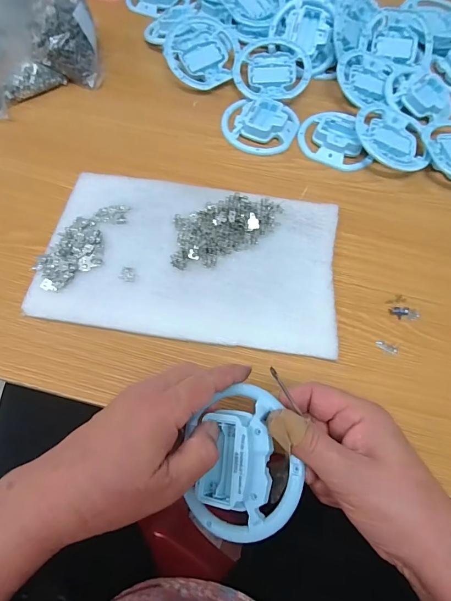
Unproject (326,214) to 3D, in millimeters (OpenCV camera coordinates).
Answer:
(117, -99, 415)

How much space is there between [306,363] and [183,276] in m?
0.152

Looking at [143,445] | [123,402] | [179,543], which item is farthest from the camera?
[179,543]

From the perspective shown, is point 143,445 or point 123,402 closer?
point 143,445

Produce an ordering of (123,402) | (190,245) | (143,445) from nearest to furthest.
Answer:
(143,445), (123,402), (190,245)

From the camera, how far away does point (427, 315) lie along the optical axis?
0.374 m

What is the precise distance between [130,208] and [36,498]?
297mm

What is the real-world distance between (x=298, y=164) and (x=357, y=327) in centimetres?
22.7

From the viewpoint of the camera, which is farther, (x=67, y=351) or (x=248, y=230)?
(x=248, y=230)

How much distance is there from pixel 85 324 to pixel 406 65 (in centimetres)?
58.6

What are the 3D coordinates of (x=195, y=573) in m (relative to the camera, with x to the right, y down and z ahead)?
(-0.040, 0.362, 0.476)

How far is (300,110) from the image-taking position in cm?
50.8

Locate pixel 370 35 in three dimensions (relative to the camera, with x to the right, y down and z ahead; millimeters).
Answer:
(214, -390, 529)

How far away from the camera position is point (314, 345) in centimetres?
34.6

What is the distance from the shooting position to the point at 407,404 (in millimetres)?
339

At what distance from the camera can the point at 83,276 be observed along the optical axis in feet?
1.207

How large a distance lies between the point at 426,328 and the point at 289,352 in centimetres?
14.8

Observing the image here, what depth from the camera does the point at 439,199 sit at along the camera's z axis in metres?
0.441

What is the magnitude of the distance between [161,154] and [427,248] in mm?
337

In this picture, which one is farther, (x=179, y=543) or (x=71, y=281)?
(x=179, y=543)

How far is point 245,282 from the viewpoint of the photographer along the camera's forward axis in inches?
14.77

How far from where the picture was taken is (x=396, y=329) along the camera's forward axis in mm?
369

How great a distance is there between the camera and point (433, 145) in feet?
1.496
